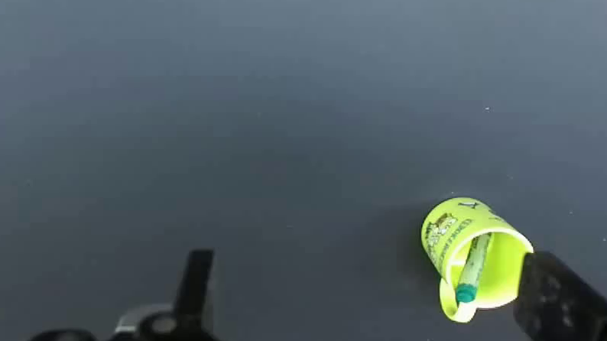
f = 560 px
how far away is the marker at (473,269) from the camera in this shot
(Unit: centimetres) 56.4 centimetres
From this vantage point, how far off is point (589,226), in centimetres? 65.9 centimetres
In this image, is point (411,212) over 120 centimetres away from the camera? no
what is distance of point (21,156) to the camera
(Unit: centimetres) 58.3 centimetres
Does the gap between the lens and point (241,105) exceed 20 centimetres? yes
